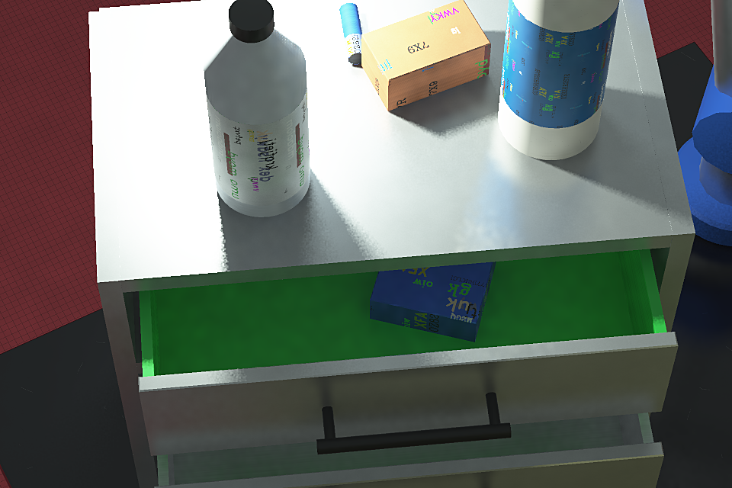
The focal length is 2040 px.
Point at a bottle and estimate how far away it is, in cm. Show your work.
Location: (258, 113)
Edges: (208, 110), (307, 105)
Size in the image = sqrt((307 - 208)^2 + (110 - 105)^2) = 99 px
True size: about 6.9 cm
Distance from the camera = focal length * true size / size in the image = 2040 * 6.9 / 99 = 142.2 cm
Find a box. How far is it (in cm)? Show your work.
Location: (434, 298)
Edges: (377, 277), (485, 302)
Size in the image = sqrt((485 - 377)^2 + (302 - 277)^2) = 111 px
True size: about 8.4 cm
Distance from the camera = focal length * true size / size in the image = 2040 * 8.4 / 111 = 154.4 cm
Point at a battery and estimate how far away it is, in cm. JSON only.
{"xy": [351, 32], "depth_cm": 156.1}
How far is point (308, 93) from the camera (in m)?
1.547
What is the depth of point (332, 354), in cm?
155.7
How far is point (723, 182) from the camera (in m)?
2.018
